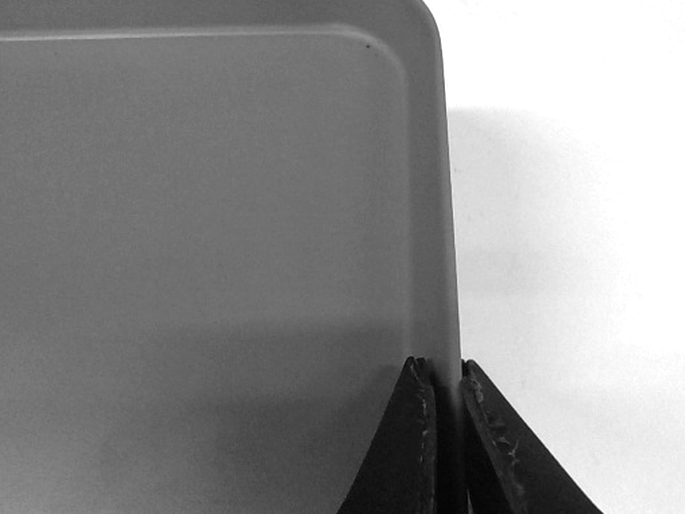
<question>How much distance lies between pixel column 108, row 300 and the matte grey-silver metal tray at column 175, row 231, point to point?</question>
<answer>0.021 m</answer>
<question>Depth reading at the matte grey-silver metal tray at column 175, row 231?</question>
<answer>0.130 m</answer>
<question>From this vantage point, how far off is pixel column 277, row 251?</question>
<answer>0.126 m</answer>
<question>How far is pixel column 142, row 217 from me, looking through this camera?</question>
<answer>0.133 m</answer>
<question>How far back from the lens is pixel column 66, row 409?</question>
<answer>0.115 m</answer>
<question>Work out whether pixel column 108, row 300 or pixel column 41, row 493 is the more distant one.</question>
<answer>Pixel column 108, row 300</answer>
